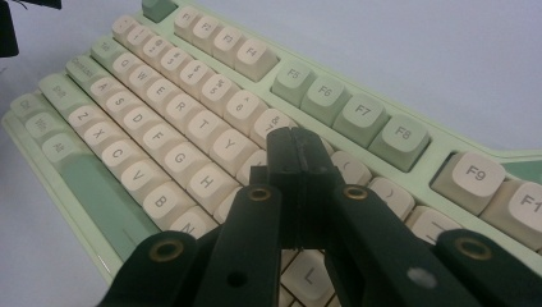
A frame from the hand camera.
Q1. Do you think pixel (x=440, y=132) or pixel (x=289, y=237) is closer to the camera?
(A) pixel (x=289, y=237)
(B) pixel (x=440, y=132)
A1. (A) pixel (x=289, y=237)

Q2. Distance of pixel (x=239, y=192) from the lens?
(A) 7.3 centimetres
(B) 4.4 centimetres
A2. (A) 7.3 centimetres

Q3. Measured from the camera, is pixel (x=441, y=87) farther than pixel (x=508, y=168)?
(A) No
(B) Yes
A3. (B) Yes

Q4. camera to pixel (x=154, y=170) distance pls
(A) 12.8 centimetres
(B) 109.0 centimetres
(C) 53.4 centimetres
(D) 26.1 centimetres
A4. (A) 12.8 centimetres

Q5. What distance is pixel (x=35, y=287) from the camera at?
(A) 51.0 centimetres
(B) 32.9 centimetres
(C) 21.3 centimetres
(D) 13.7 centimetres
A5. (D) 13.7 centimetres

